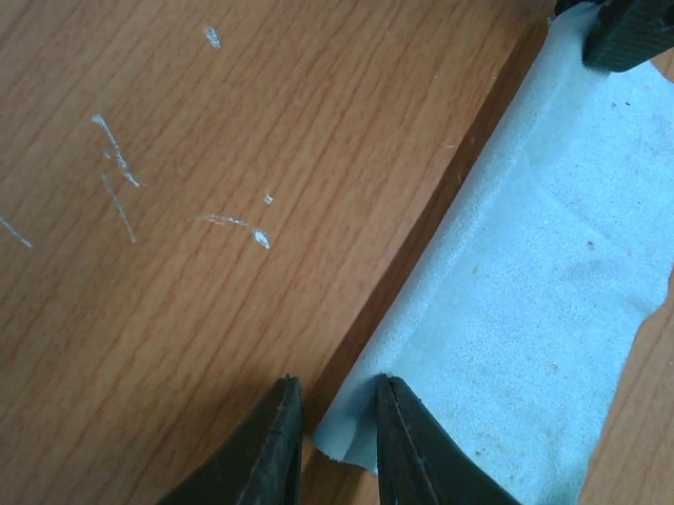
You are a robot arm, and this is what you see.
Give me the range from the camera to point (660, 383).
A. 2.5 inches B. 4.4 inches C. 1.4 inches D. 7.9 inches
B. 4.4 inches

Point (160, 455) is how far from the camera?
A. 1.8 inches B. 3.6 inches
B. 3.6 inches

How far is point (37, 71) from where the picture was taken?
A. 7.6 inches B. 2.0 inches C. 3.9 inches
C. 3.9 inches

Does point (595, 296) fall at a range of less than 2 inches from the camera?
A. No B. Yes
A. No

